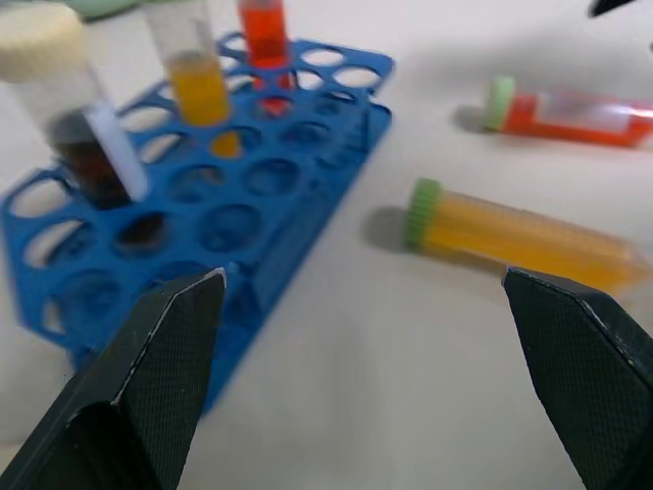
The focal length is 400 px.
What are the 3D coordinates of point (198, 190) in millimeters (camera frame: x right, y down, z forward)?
(-62, -27, 196)

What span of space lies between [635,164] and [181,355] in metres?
0.290

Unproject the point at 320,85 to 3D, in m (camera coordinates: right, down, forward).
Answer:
(-0.003, -0.098, 0.244)

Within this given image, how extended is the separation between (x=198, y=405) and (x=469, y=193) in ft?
0.667

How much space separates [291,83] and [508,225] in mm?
163

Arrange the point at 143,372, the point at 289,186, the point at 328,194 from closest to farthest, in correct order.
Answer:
the point at 143,372, the point at 289,186, the point at 328,194

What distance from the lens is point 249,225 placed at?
178mm

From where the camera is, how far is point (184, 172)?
0.649ft

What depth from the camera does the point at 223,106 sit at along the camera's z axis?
0.720ft

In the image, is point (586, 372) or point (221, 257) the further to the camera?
point (221, 257)

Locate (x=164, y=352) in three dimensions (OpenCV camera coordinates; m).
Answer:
(-0.027, 0.018, 0.067)

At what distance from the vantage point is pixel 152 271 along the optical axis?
155 millimetres

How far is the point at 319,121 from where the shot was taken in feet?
0.713

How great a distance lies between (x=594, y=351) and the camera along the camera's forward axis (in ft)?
0.218

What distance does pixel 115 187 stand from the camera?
0.171 meters

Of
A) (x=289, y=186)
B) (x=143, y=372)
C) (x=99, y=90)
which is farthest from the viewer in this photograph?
(x=289, y=186)

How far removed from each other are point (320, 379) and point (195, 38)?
16.6 cm

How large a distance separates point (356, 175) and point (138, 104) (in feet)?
0.445

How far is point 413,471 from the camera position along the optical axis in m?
0.145

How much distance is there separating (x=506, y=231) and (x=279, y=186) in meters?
0.111

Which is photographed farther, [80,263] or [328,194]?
[328,194]

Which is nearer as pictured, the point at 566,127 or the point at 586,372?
the point at 586,372

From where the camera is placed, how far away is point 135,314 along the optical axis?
0.069 m
